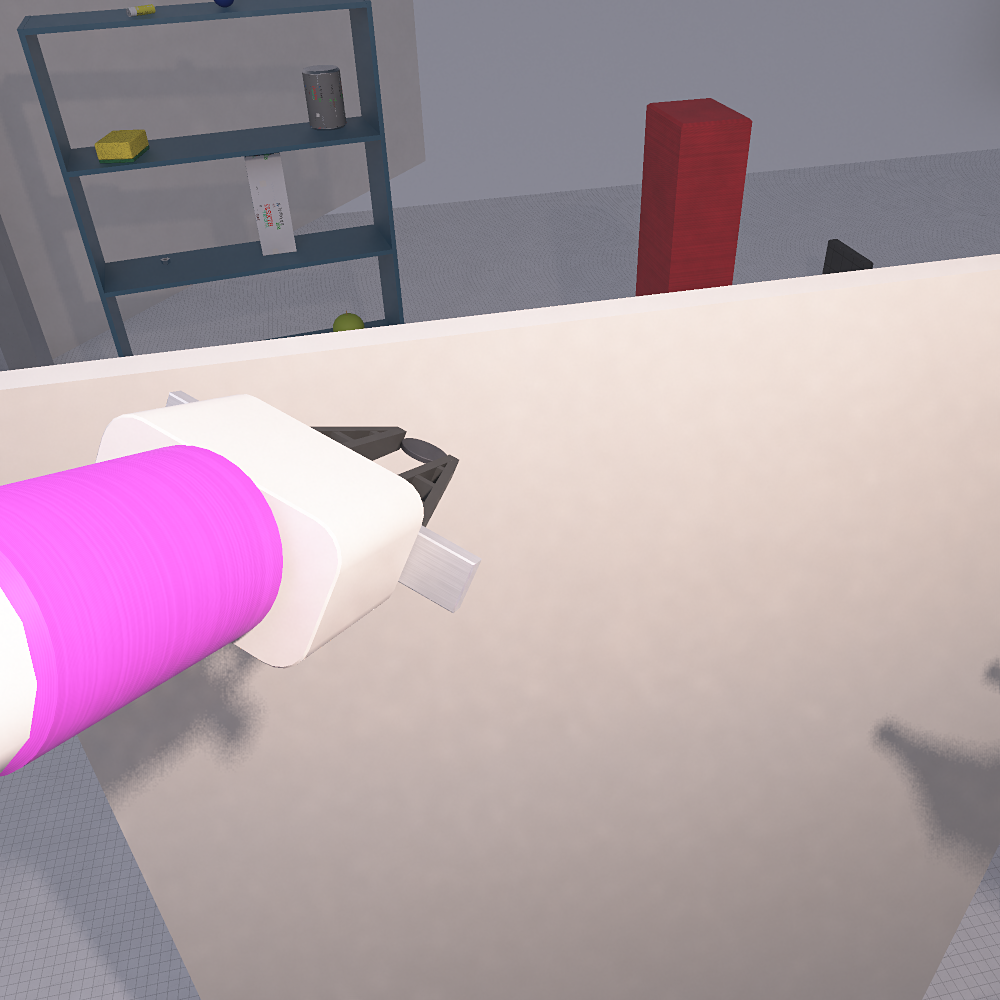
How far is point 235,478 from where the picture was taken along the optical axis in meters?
0.196

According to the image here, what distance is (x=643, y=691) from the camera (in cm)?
62.7

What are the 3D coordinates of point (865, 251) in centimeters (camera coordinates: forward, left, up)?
(369.4, -150.8, 102.5)

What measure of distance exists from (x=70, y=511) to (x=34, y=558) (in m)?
0.015

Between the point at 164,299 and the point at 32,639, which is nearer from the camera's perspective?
the point at 32,639

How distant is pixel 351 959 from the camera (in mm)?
745

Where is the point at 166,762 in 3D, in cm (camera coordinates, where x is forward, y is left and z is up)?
(57.0, 21.2, -16.7)

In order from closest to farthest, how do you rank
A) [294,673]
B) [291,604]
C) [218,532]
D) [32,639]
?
[32,639] → [218,532] → [291,604] → [294,673]

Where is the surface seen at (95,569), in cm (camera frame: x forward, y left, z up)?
(15.2, 6.9, -1.2)

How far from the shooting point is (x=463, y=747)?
2.038 ft

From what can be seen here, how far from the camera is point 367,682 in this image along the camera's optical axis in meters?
0.566

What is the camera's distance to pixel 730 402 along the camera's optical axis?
0.501m

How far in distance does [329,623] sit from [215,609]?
38 mm

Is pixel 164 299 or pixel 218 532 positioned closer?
pixel 218 532

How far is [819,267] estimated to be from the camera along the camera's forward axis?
3.571 meters

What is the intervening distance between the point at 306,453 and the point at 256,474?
0.082 feet

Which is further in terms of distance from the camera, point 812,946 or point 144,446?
point 812,946

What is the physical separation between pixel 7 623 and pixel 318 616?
0.078 m

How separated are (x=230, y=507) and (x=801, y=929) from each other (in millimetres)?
885

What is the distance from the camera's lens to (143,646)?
161mm

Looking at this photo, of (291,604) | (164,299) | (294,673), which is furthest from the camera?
(164,299)

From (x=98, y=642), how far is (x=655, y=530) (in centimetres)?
42.5

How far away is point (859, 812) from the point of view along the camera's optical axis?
0.779 m
